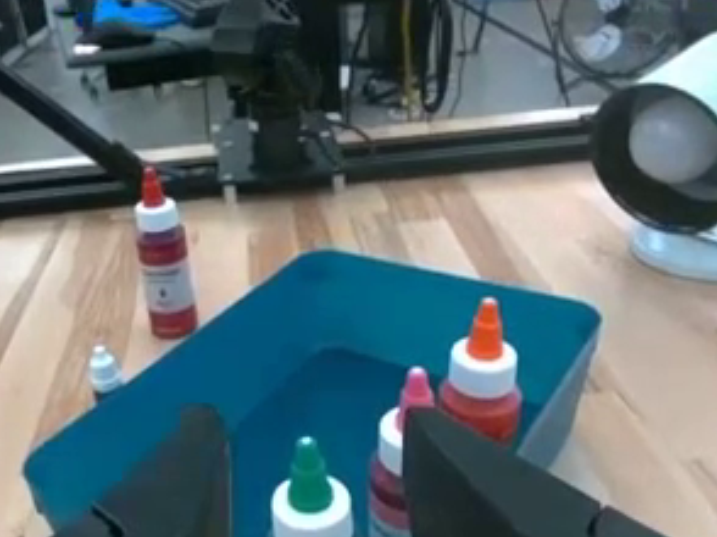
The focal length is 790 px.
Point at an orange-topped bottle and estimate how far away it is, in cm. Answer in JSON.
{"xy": [479, 391], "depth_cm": 32.7}
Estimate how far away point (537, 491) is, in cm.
7.8
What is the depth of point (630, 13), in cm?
387.1
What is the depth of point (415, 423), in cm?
10.0
